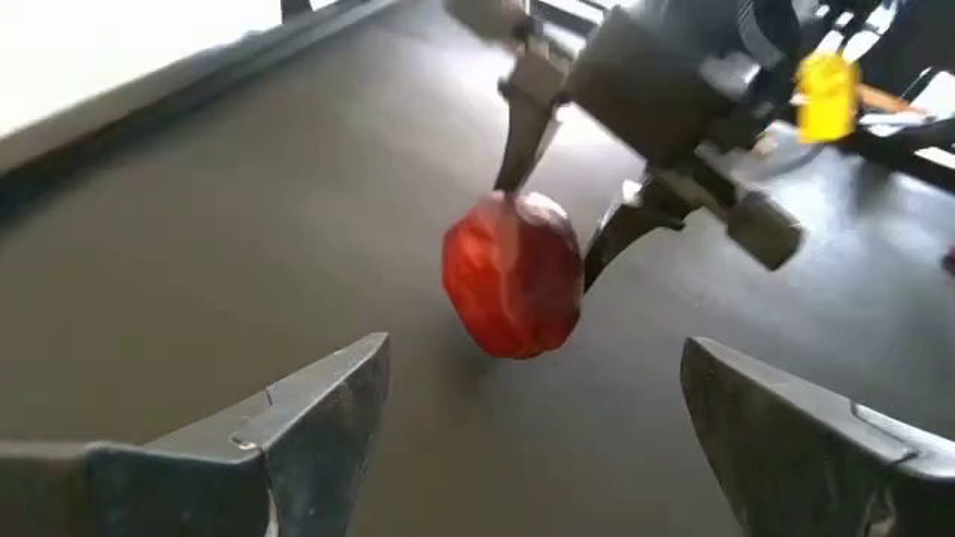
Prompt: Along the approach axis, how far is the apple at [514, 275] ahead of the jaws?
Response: 100mm

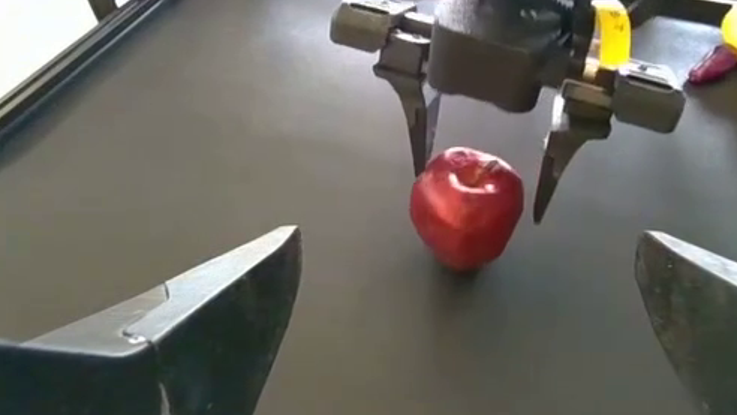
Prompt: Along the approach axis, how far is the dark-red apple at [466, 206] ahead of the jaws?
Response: 147mm

